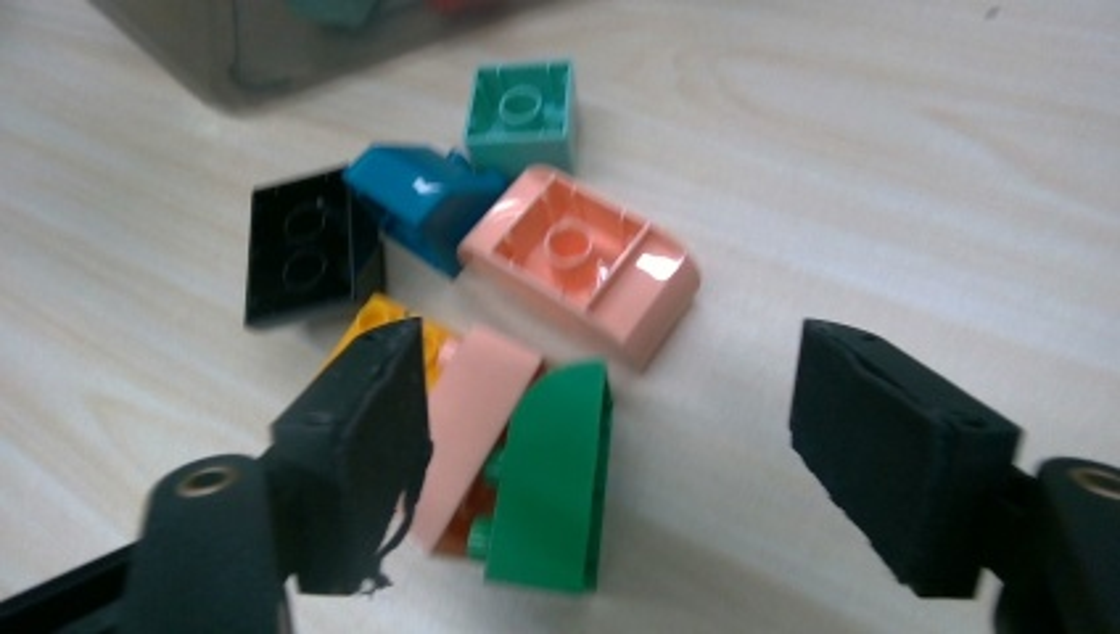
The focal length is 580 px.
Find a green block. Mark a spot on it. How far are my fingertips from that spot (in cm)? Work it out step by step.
Where the fingertips would meet: pixel (604, 350), depth: about 11.2 cm
Green block: pixel (556, 476), depth: about 11.8 cm
Forward = object depth - fingertip depth = 11.8 - 11.2 = 0.6 cm
Right of the fingertips: about -0.9 cm
Down from the fingertips: about 2.6 cm
Distance = sqrt(forward^2 + right^2 + down^2) = sqrt(0.6^2 + (-0.9)^2 + 2.6^2) = 2.8 cm
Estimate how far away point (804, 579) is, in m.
0.131
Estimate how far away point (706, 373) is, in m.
0.155
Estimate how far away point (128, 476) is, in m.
0.166
